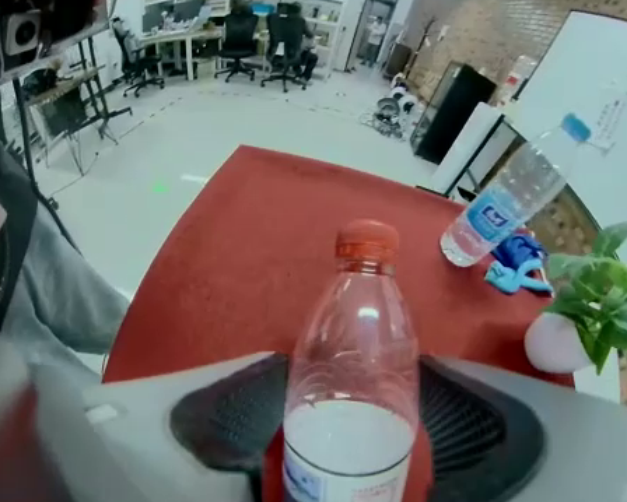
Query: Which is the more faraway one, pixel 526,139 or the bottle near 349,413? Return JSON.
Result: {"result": "pixel 526,139"}
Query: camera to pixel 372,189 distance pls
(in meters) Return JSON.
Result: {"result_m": 0.299}
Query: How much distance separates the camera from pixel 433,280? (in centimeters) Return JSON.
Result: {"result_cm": 23.2}
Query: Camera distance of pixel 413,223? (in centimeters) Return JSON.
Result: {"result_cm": 27.7}
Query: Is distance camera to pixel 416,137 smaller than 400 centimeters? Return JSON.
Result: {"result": true}
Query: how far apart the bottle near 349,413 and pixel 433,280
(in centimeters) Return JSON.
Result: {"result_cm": 21.4}
